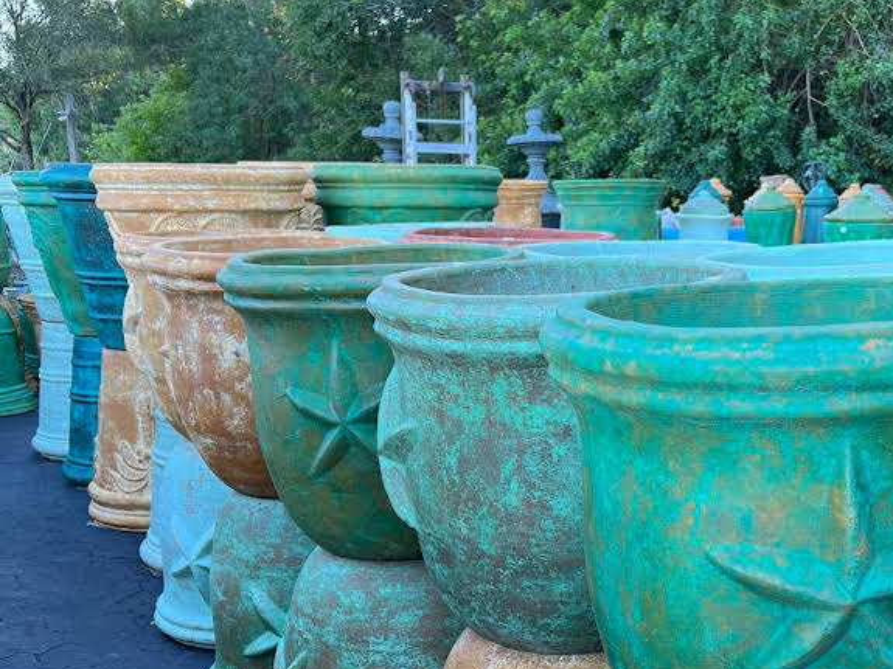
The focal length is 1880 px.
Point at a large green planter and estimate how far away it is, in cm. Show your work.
Pixel: (496, 440)
Opposite edges: (489, 263), (502, 644)
Span in pixels = √((502 - 489)² + (644 - 263)²) = 381 px
Real span ≈ 59.7 cm
Distance = focal length · real span / span in pixels = 1880 · 59.7 / 381 = 294.6 cm
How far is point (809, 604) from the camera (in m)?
2.35
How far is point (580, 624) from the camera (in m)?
3.05
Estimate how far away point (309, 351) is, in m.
3.40
